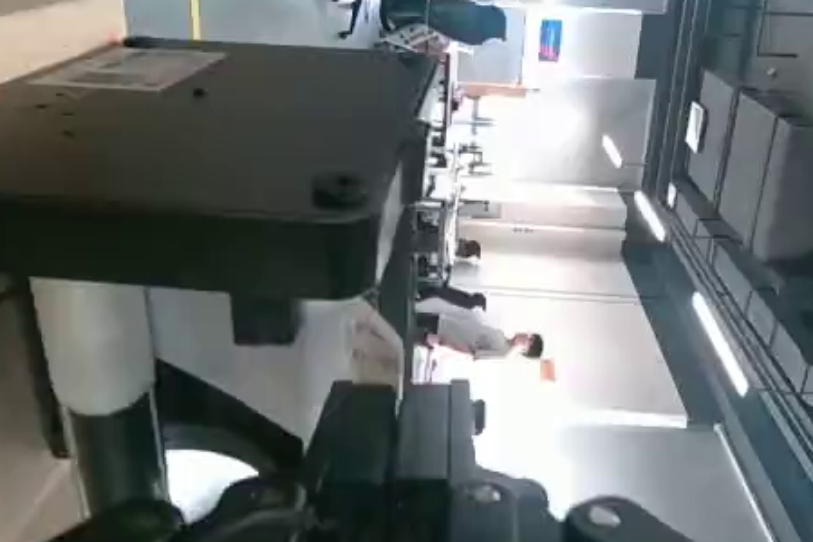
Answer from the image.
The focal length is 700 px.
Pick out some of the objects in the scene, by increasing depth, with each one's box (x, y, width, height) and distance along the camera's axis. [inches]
white cylinder: [33, 278, 122, 138], 8.0 in
ceiling light: [692, 293, 58, 104], 209.1 in
ceiling light: [685, 101, 21, 51], 259.6 in
blue sign: [538, 20, 24, 41], 270.0 in
ceiling light: [634, 190, 33, 52], 276.2 in

